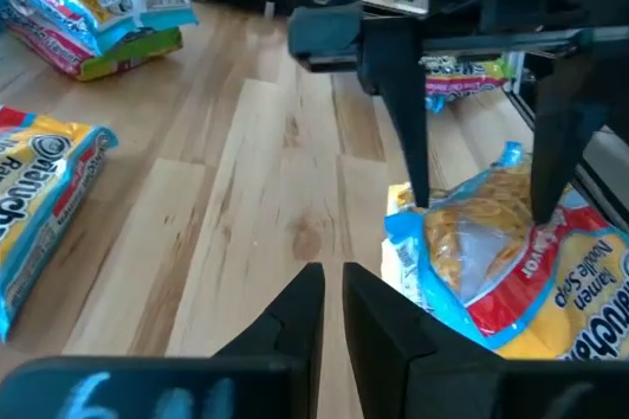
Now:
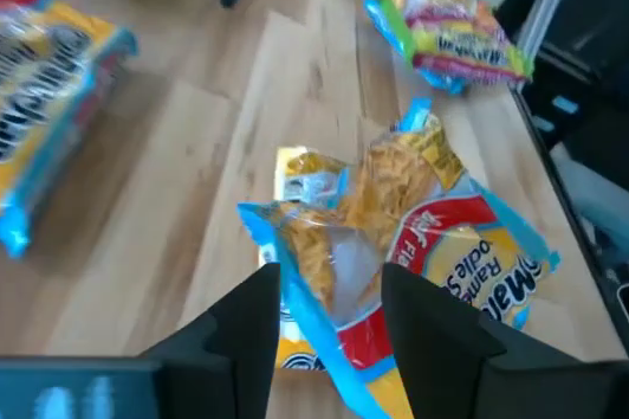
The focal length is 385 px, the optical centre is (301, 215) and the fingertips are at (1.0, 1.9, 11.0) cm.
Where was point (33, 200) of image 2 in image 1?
[17, 288]
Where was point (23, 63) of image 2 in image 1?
[8, 173]
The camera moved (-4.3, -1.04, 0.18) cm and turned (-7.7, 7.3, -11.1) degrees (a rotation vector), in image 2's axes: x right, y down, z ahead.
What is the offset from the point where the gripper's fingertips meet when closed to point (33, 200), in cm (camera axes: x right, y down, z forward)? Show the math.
Match in image 1: (17, 288)
Lens distortion: small
Without the rotation = (17, 288) rotated by (7.7, -7.3, 11.1) degrees = (-69, 174)
Disparity in x = -69 - 33 = -102 px
Pixels from centre = -69 - 301 = -370 px
Depth = (focal length × move right - pixels from centre × move ahead) / disparity = (385 × (-4.3) - (-370) × 0.18) / (-102) = (-1655.5 - (-66.6)) / (-102) = -1588.9 / (-102) = 15.6 cm
Right of the camera = (x - centre x) × depth / focal length = (33 - 301) × 15.6 / 385 = -10.9 cm
Down from the camera = (y - centre y) × depth / focal length = (200 - 215) × 15.6 / 385 = -0.6 cm
Offset = (right, down, depth) - fingertips = (-10.9, -0.6, 15.6) - (1.0, 1.9, 11.0) = (-11.9, -2.5, 4.6) cm
If I closed now, would that point be between the fingertips? no
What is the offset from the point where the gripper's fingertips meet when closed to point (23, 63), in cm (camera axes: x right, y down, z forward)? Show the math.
Match in image 1: (8, 173)
Lens distortion: small
Without the rotation = (8, 173) rotated by (7.7, -7.3, 11.1) degrees = (-70, 41)
Disparity in x = -70 - 23 = -93 px
Pixels from centre = -70 - 301 = -371 px
Depth = (focal length × move right - pixels from centre × move ahead) / disparity = (385 × (-4.3) - (-371) × 0.18) / (-93) = (-1655.5 - (-66.78)) / (-93) = -1588.72 / (-93) = 17.1 cm
Right of the camera ≈ -12.6 cm
Down from the camera ≈ -6.9 cm
Offset = (right, down, depth) - fingertips = (-12.6, -6.9, 17.1) - (1.0, 1.9, 11.0) = (-13.6, -8.8, 6.1) cm
If I closed now, would that point be between the fingertips? no
